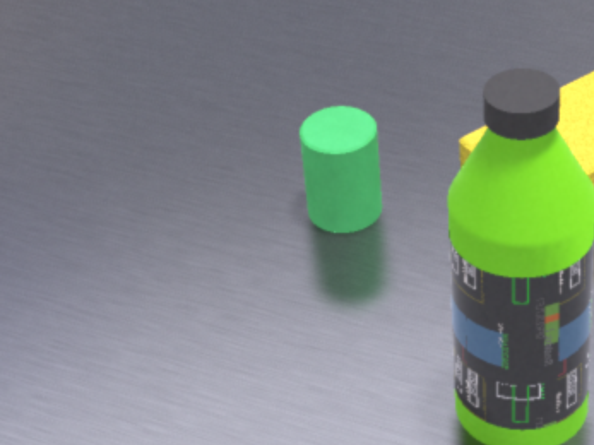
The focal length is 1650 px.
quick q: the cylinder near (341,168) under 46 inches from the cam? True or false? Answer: true
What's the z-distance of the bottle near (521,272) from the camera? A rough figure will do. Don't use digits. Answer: twenty-six inches
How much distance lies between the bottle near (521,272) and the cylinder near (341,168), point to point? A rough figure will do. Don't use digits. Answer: seven inches
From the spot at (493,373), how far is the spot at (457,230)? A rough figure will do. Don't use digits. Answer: three inches
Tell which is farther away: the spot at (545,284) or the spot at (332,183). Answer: the spot at (332,183)
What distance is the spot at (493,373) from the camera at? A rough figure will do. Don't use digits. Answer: twenty-eight inches
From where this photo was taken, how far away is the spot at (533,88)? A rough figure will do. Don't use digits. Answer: twenty-five inches
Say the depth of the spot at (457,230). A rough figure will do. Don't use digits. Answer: twenty-seven inches
